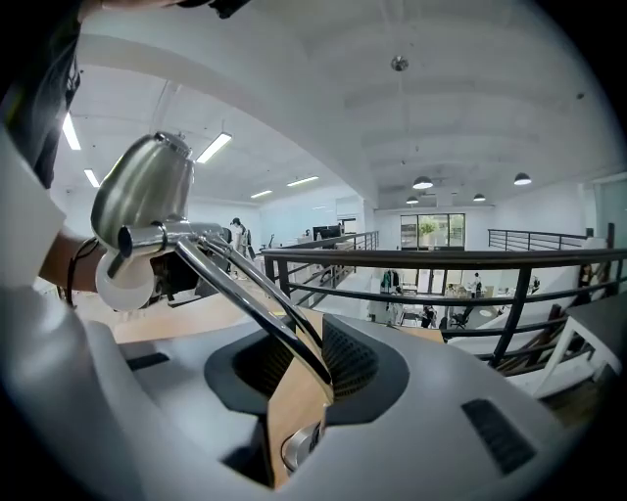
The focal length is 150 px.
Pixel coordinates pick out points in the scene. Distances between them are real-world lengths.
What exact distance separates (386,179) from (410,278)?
5367mm

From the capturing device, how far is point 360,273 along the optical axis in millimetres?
3532

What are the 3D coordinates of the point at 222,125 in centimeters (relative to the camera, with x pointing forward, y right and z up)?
(248.9, -200.7, 273.6)

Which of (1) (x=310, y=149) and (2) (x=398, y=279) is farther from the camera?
(2) (x=398, y=279)

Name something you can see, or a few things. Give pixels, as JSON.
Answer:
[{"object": "shade", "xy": [143, 186]}]

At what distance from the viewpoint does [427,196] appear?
5398 mm

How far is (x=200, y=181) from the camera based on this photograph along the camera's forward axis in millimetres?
4861

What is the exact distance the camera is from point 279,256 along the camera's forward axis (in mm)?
1021

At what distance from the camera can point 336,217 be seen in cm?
563.8

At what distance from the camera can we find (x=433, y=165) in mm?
4214

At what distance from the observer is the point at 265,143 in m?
3.587

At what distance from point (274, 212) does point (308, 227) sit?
1711mm

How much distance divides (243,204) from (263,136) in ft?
13.806

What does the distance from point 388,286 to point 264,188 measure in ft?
25.784

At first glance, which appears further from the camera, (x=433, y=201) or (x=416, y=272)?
(x=416, y=272)

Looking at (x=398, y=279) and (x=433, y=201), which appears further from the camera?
(x=398, y=279)

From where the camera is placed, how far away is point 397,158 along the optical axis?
4.137 m

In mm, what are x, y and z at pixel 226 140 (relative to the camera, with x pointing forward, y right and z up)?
(2060, -1490, 1866)
